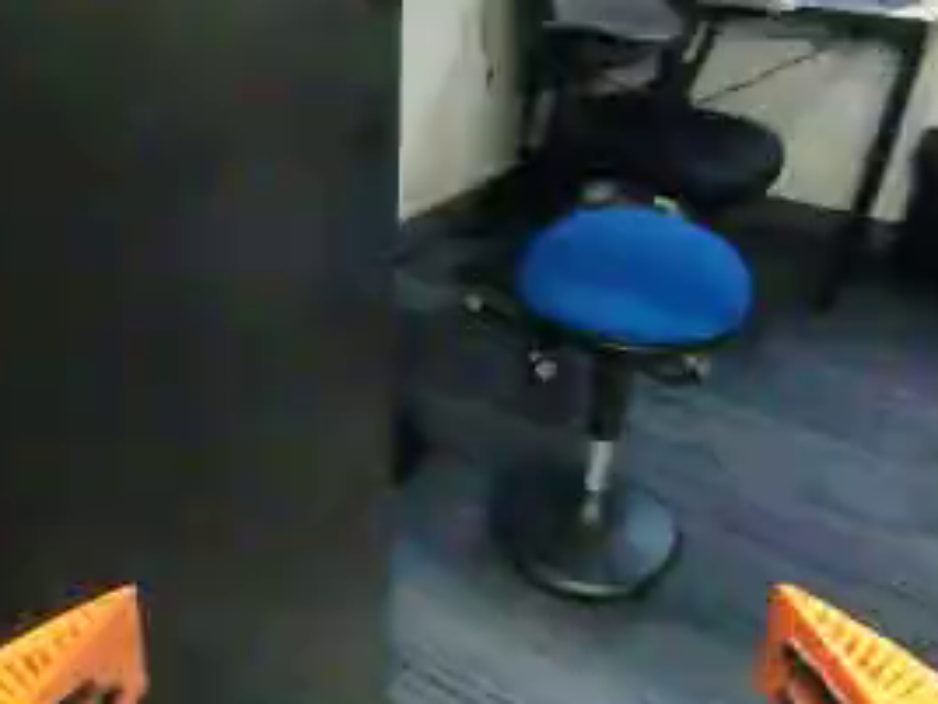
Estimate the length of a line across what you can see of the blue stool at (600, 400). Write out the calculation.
Real size ≈ 61.3 cm
Opposite edges: (545, 585), (656, 213)
Size in pixels = √((656 - 545)² + (585 - 213)²) = 388 px
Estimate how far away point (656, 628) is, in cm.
134.9
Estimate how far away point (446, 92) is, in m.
2.50
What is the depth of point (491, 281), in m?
2.39
